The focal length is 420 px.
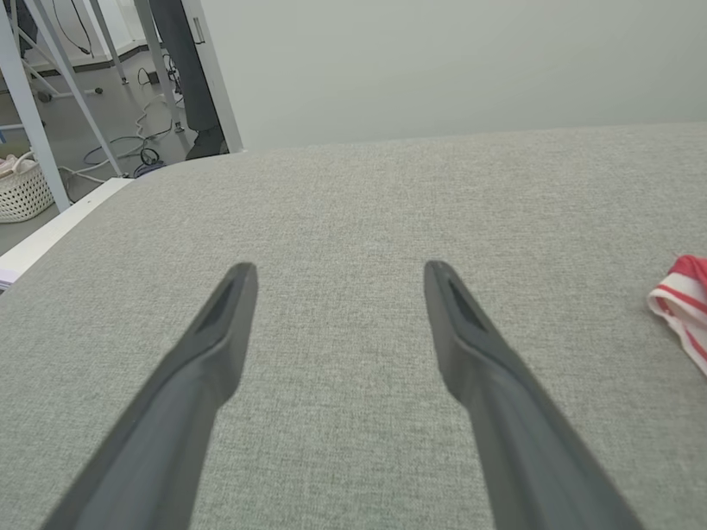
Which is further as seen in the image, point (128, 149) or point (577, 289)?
point (128, 149)

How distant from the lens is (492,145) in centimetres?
37.4

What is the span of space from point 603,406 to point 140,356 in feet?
0.759

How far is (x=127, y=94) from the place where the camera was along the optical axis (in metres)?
2.041

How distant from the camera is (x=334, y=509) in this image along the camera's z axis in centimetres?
16.6

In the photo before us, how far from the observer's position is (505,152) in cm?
35.6

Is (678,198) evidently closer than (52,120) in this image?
Yes

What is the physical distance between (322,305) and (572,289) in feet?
0.435

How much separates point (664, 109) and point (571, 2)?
0.201 m

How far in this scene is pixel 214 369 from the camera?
0.249 feet

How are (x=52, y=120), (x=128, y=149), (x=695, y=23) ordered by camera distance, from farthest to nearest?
(x=52, y=120), (x=128, y=149), (x=695, y=23)

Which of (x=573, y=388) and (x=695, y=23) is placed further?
(x=695, y=23)

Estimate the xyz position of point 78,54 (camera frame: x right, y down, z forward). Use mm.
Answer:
(-1620, -1245, 2282)

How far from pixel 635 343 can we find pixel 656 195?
0.429 ft

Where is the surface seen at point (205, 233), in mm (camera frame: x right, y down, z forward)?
(-115, -25, 318)

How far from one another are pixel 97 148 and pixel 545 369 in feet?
5.987

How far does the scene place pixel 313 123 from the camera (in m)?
0.676

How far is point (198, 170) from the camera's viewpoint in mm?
432

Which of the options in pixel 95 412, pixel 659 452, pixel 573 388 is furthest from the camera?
pixel 95 412

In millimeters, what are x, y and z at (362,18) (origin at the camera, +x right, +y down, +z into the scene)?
(13, -336, 557)

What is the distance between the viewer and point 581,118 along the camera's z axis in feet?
1.986

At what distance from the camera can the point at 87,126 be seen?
5.900ft

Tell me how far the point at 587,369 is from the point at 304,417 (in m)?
0.127
